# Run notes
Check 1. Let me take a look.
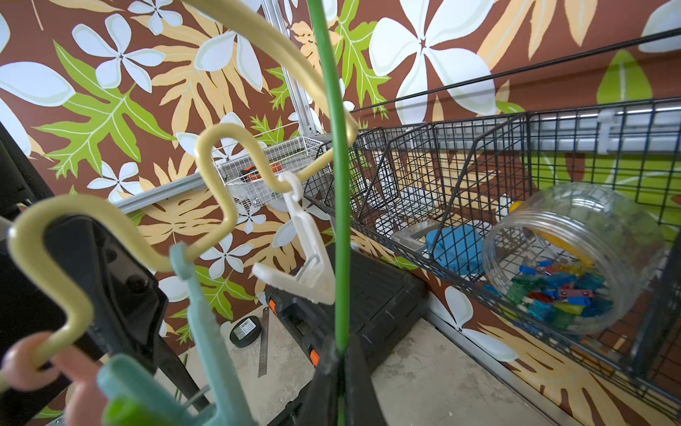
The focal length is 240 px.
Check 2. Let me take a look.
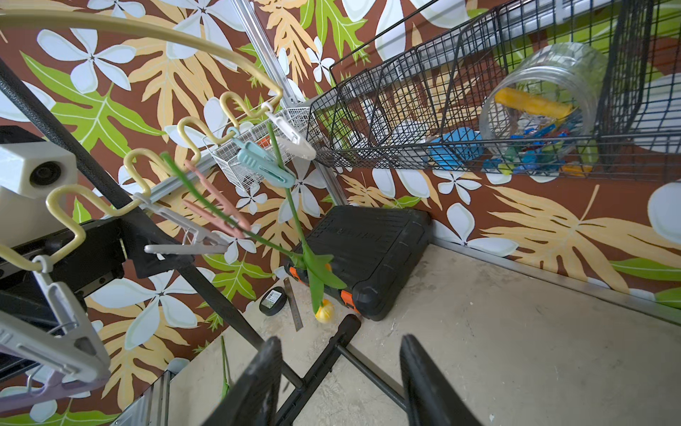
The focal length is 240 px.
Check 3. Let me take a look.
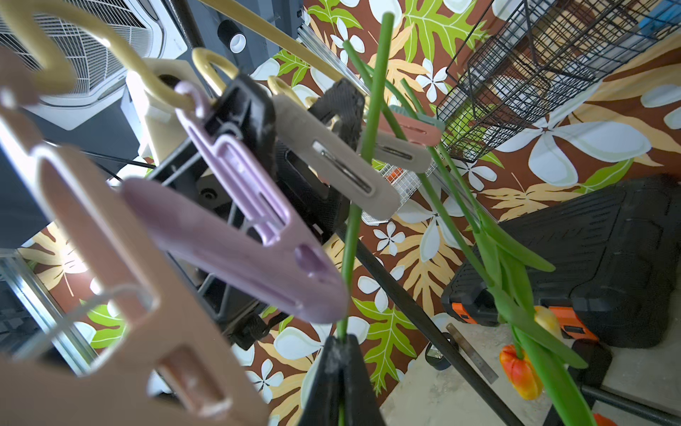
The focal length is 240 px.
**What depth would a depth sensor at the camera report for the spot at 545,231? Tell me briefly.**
0.477 m from the camera.

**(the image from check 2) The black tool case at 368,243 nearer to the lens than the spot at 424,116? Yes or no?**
no

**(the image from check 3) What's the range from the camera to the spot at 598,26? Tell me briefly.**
Somewhere near 0.325 m.

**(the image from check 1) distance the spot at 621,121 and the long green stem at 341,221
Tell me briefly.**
~0.235 m

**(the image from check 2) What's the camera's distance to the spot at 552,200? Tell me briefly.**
I'd say 0.370 m.

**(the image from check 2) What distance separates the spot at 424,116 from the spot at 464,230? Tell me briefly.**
Looks like 0.264 m.

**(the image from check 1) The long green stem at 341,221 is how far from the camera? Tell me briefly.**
Maybe 0.077 m.

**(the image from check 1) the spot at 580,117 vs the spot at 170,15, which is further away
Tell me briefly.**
The spot at 170,15 is further away.

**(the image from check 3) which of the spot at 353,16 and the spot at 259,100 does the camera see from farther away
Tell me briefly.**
I think the spot at 353,16.

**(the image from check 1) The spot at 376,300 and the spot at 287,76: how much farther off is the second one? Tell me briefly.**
The spot at 287,76 is 0.164 m farther back.

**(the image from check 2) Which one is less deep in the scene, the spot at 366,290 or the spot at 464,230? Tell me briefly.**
Should be the spot at 366,290.

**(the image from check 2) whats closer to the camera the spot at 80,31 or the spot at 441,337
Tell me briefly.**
The spot at 441,337, by the look of it.

